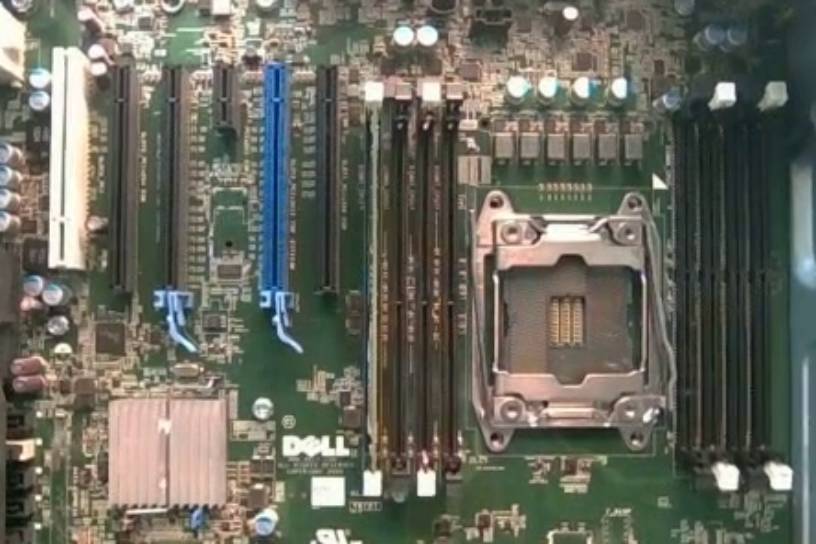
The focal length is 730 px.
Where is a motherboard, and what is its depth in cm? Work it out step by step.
Position in the image: (359, 238)
Edge pixels: (24, 314), (785, 300)
Size in the image = sqrt((785 - 24)^2 + (314 - 300)^2) = 761 px
True size: about 30.6 cm
Depth = focal length * true size / size in the image = 730 * 30.6 / 761 = 29.4 cm
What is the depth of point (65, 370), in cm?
29.1
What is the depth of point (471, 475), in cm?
29.0
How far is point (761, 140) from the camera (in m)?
0.29
